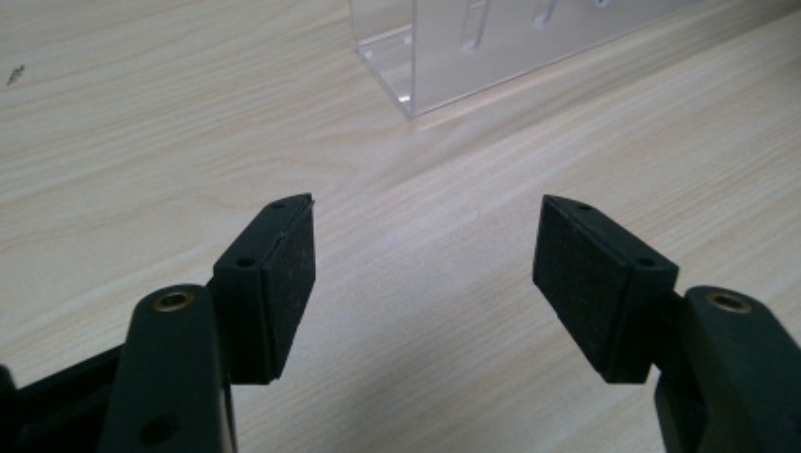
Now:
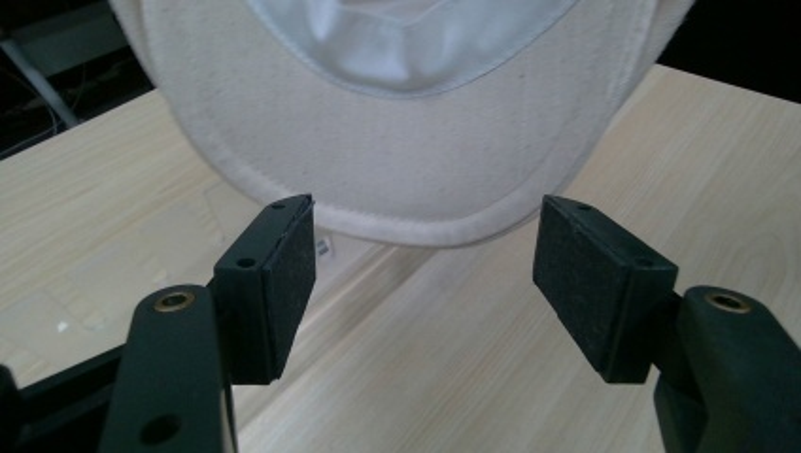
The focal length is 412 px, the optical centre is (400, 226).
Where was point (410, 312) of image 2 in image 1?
[720, 75]
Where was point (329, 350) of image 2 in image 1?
[625, 86]
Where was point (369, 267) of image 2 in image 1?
[664, 28]
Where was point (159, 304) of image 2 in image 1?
on the gripper
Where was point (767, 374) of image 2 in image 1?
on the gripper
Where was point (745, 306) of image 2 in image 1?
on the gripper
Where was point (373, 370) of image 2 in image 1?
[679, 113]
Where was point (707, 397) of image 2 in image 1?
on the gripper
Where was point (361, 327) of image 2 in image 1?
[661, 75]
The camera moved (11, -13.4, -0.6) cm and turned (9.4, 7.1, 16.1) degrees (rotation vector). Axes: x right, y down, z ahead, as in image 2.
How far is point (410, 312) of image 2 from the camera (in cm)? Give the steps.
In image 1: (720, 75)
Lens distortion: small
With the camera's turn undone = (720, 75) rotated by (-9.4, -7.1, -16.1) degrees = (594, 91)
Disparity in y = 91 - 312 = -221 px
Pixels from centre = 91 - 226 = -135 px
Depth = (focal length · move down - pixels from centre · move ahead) / disparity = (412 · (-13.4) - (-135) · (-0.6)) / (-221) = (-5520.8 - 81) / (-221) = -5601.8 / (-221) = 25.3 cm
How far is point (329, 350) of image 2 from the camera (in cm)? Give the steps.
In image 1: (625, 86)
Lens distortion: small
With the camera's turn undone = (625, 86) rotated by (-9.4, -7.1, -16.1) degrees = (521, 118)
Disparity in y = 118 - 350 = -232 px
Pixels from centre = 118 - 226 = -108 px
Depth = (focal length · move down - pixels from centre · move ahead) / disparity = (412 · (-13.4) - (-108) · (-0.6)) / (-232) = (-5520.8 - 64.8) / (-232) = -5585.6 / (-232) = 24.1 cm
